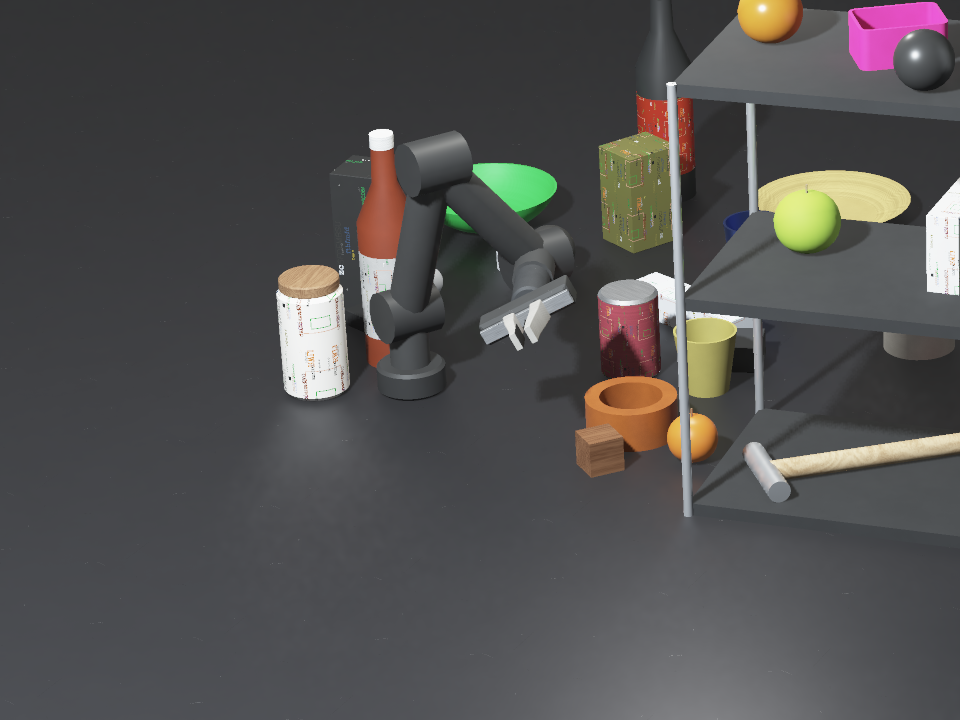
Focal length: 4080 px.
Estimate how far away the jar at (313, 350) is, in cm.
504.7
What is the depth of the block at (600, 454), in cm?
482.9
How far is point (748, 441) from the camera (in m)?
4.804
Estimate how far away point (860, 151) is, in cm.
566.8
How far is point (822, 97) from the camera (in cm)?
439.4
